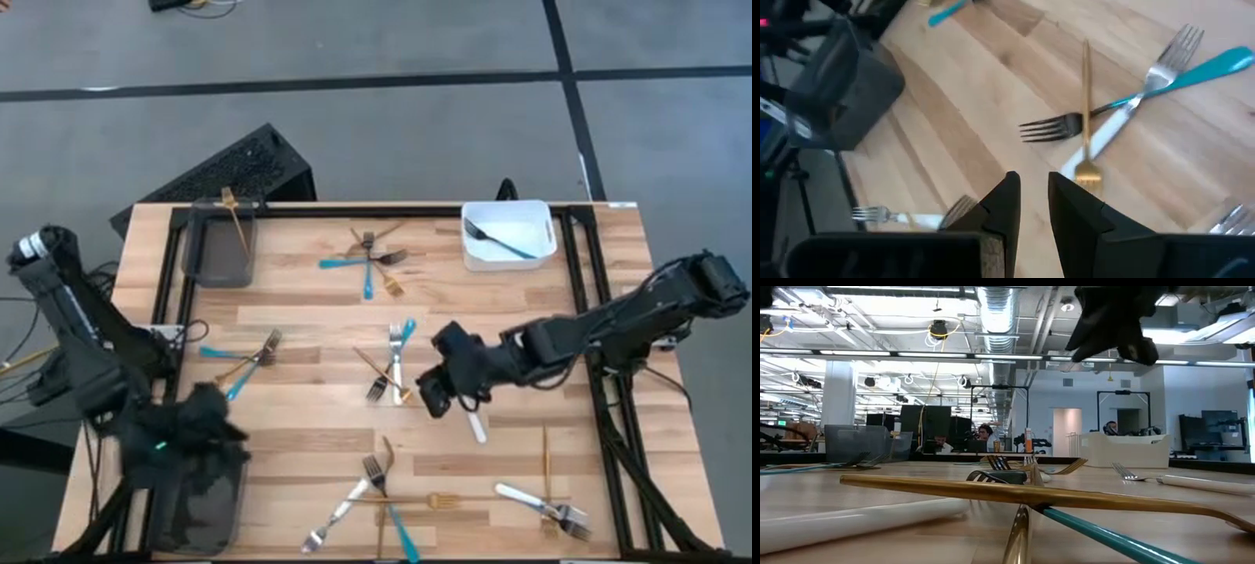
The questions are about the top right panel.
### How far must the arm move sideways so the gripper is aligned with the gold fork seen at x=1084, y=109?
[A] 0.064 m right
[B] 0.064 m left
A

### Quick sanity check: is the blue-handled fork seen at x=1193, y=71 closer than 0.4 m to the end effector tips?
[A] Yes
[B] No
A

